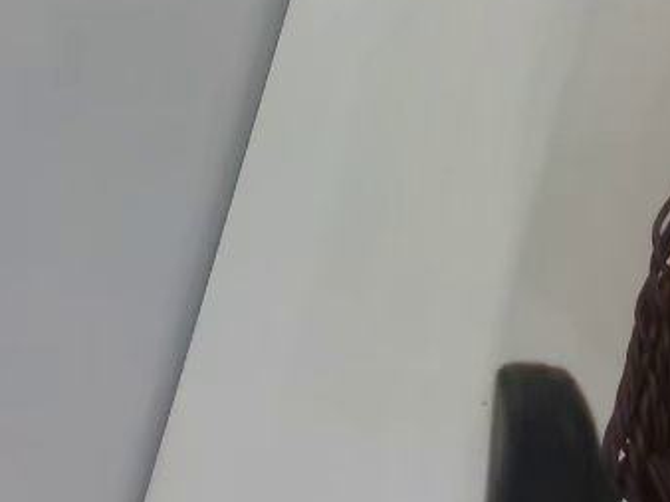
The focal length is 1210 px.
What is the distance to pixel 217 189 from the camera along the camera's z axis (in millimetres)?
754

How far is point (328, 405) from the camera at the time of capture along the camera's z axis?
666 millimetres

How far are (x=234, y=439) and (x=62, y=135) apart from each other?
19.5 centimetres

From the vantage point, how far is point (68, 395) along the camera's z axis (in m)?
0.71

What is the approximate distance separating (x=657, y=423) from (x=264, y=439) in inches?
10.90

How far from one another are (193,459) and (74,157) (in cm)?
18.6

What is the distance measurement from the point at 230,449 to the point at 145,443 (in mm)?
107

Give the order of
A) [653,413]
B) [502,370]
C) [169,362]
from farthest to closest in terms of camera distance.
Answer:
[169,362], [502,370], [653,413]

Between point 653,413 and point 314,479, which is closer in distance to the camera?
point 653,413

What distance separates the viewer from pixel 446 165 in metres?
0.65

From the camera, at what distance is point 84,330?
704mm

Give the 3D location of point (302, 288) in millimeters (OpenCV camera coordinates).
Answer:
(-18, 21, 684)

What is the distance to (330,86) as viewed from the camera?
69.4 centimetres

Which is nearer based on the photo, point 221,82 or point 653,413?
point 653,413

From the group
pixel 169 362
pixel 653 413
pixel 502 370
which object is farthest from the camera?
pixel 169 362

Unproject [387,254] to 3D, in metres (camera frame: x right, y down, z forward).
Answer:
(0.029, 0.002, 0.661)

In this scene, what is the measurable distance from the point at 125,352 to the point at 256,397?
0.322ft

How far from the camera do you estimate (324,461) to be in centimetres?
66.2

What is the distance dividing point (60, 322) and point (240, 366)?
0.342ft

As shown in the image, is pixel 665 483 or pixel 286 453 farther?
pixel 286 453

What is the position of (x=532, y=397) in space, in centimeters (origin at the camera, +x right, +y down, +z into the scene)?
(1.9, 1.4, 12.0)

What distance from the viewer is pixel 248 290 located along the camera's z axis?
0.70 m

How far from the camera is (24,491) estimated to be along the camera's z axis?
0.71 m
